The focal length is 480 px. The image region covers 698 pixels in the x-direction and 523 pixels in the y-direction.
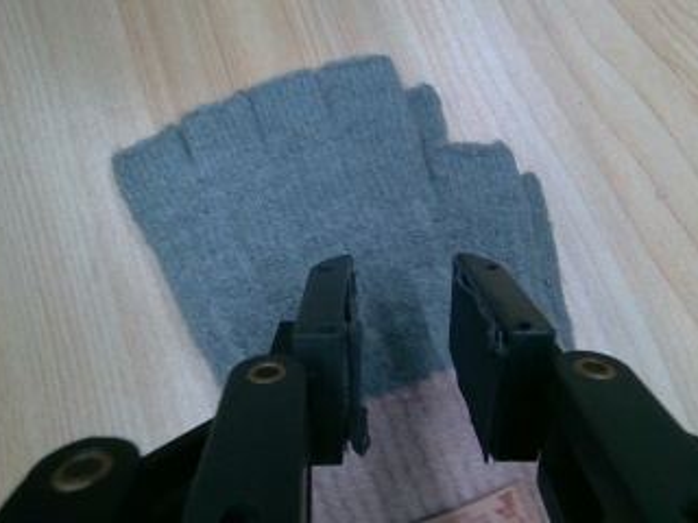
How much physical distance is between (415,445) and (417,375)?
0.066ft

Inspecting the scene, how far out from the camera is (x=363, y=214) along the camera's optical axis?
0.14 meters

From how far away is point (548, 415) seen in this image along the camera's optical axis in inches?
2.79

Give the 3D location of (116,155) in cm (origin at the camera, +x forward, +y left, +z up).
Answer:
(15.2, 7.4, 3.4)

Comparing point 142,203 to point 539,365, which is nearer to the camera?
point 539,365

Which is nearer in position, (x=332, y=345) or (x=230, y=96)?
(x=332, y=345)

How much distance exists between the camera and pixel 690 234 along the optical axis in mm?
153

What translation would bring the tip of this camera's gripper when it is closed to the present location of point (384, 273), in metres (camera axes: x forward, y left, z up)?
(0.021, 0.002, 0.003)

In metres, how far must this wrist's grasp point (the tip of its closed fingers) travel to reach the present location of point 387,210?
0.04

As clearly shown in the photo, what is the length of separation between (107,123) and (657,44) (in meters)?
0.19

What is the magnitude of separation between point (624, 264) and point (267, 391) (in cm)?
13.3

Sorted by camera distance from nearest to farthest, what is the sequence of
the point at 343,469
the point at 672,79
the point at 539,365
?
the point at 539,365 < the point at 343,469 < the point at 672,79

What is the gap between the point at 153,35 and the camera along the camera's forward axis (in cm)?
16.0

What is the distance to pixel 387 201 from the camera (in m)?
0.14

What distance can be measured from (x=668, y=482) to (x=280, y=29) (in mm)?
162

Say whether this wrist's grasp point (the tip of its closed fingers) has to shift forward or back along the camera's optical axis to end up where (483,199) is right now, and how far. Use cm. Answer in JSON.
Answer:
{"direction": "forward", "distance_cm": 3.4}

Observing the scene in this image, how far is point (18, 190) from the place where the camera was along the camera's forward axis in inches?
5.95

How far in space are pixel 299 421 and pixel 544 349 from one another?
0.04 meters

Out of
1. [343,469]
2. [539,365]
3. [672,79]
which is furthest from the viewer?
[672,79]

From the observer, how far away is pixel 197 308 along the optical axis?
0.471 feet

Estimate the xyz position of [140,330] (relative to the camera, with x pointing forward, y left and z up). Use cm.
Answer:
(14.5, 6.3, -2.1)

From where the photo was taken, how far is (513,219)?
14.6cm

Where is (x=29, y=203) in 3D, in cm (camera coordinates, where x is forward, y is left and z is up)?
(15.0, 10.0, 1.8)

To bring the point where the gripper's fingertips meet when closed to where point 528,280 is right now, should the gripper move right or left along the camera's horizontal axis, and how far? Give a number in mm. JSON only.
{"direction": "right", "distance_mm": 43}

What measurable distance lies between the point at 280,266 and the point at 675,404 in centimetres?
12.9

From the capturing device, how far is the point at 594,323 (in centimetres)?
14.7

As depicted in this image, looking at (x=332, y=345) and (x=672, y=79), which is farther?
(x=672, y=79)
